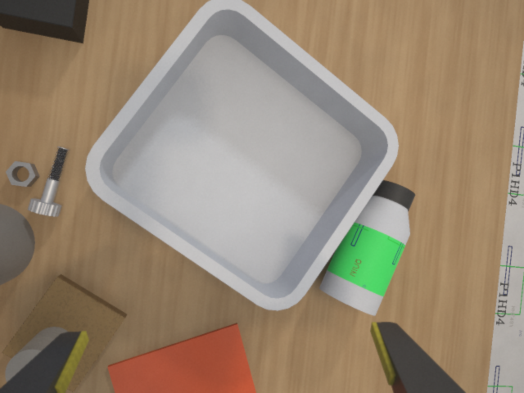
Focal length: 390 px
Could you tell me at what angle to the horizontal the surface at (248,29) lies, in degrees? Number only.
90
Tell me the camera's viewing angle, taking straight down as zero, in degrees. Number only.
11
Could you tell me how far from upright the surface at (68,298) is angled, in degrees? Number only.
90
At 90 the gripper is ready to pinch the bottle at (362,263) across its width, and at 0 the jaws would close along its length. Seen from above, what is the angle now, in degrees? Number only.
63
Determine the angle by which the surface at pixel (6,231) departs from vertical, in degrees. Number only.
0
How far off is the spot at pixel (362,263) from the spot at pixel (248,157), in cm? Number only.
11
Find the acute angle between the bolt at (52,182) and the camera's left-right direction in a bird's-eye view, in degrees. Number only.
74
